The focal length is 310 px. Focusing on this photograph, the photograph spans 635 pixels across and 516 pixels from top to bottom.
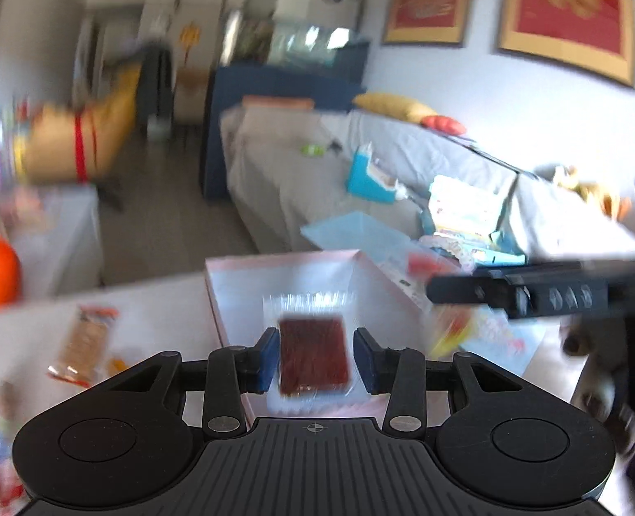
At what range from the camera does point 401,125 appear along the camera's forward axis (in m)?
1.334

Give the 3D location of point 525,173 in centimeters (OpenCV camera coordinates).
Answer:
(70.4, -28.6, 84.4)

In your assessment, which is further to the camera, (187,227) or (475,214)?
(187,227)

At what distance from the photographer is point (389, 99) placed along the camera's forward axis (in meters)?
1.389

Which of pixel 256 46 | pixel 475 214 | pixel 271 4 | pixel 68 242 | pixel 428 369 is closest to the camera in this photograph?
pixel 428 369

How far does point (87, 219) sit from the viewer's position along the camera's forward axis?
70.3 centimetres

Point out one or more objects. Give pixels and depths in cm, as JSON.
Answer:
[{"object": "pale pink open box", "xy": [231, 277], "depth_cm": 32.4}, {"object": "brown biscuit packet", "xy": [87, 343], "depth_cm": 23.0}]

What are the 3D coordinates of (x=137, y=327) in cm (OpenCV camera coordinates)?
(-19.4, 7.5, 28.7)

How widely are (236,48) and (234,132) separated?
2.632ft

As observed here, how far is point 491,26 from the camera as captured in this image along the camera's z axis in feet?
3.167

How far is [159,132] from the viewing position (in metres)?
3.251

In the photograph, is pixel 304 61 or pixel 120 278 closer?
pixel 120 278

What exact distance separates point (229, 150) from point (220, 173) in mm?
211

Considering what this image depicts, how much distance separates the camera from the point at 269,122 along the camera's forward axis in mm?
1511

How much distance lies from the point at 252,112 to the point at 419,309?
1.487m

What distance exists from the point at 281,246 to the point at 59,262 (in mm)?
722

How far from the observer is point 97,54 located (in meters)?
3.455

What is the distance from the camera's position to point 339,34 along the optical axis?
1690 millimetres
